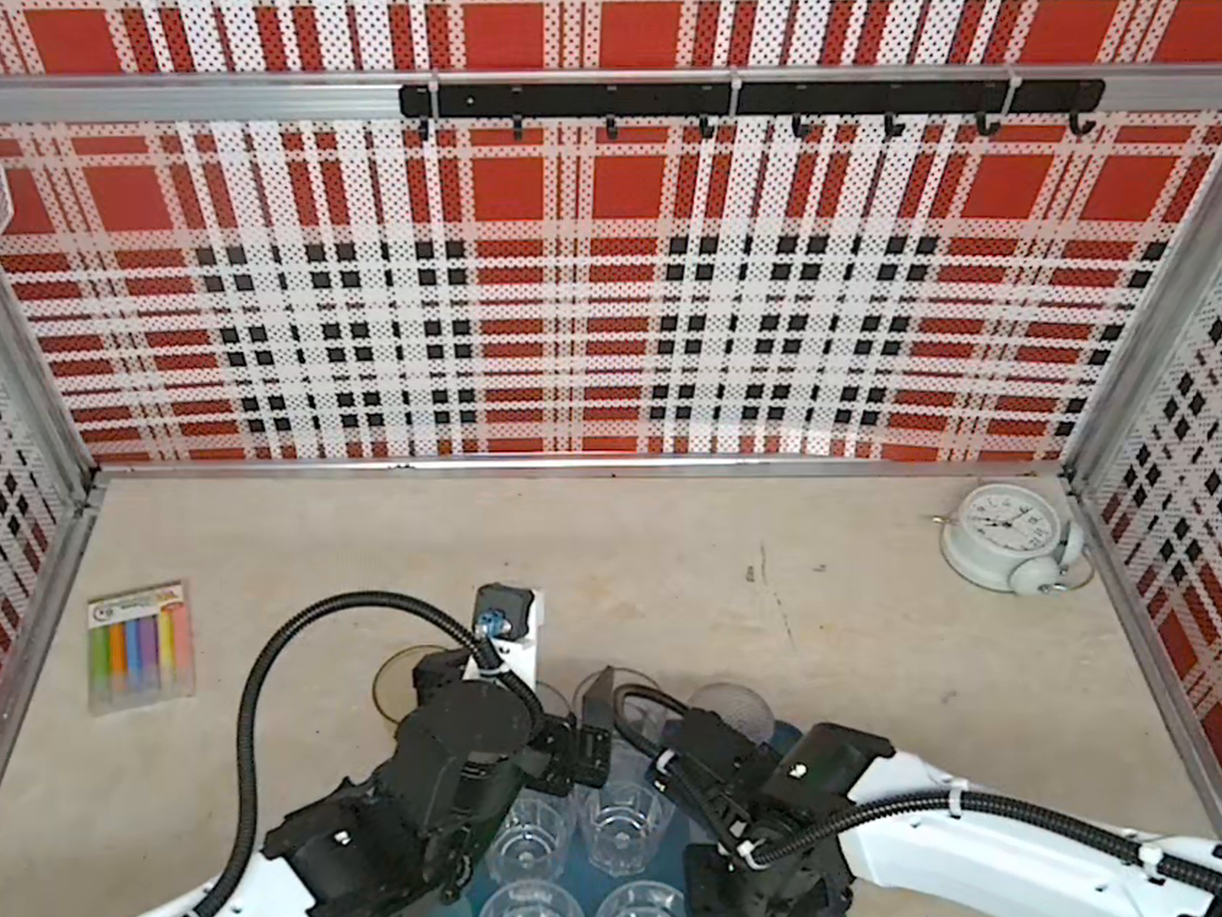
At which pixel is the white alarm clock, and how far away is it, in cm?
(1004, 535), 111.3 cm
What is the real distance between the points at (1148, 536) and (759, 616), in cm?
44.6
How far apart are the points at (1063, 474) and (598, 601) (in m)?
0.593
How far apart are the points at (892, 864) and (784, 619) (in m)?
0.546
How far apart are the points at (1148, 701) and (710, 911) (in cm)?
57.5
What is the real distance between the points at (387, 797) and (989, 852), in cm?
31.4
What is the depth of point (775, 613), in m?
1.104
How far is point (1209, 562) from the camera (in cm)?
105.0
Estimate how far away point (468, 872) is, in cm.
61.1
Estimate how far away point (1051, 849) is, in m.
0.505
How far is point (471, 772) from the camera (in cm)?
56.5
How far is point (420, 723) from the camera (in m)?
0.564
